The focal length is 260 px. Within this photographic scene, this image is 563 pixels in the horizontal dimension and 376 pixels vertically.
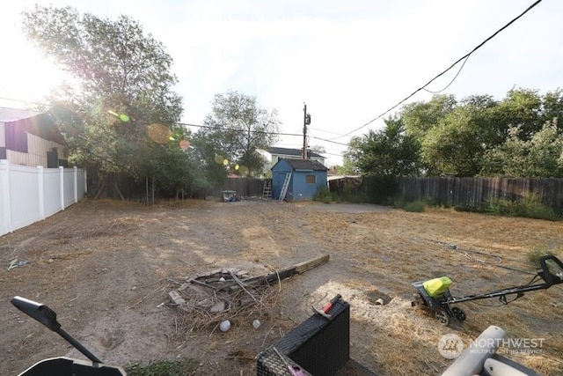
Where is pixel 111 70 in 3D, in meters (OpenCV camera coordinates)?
(-6.83, -4.69, 10.52)

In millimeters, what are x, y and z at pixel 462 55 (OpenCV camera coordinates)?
(3572, -2625, 5184)

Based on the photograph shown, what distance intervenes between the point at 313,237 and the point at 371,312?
335 centimetres

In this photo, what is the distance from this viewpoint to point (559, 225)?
7.27m

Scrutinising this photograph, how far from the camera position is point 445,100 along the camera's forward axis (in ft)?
62.3

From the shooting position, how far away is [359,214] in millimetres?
9703

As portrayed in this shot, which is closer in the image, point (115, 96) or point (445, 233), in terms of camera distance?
point (445, 233)

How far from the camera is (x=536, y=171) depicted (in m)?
10.2

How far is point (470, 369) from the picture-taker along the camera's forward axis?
1162mm

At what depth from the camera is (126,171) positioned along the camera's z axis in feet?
37.6

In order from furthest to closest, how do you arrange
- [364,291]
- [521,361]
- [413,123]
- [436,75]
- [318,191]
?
[413,123] > [318,191] > [436,75] > [364,291] > [521,361]

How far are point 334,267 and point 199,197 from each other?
11.8 meters

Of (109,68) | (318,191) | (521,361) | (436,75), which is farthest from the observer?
(318,191)

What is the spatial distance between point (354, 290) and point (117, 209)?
383 inches

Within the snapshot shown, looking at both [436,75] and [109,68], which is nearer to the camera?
[436,75]

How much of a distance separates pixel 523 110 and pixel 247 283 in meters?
17.4

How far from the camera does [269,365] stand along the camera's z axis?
1.23 m

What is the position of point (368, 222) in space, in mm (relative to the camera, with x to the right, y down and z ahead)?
(2650, 1049, 8023)

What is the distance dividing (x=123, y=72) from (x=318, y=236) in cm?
1052

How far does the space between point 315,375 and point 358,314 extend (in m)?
1.13

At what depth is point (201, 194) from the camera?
14.6 metres

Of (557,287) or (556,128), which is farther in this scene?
(556,128)

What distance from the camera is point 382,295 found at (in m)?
3.04
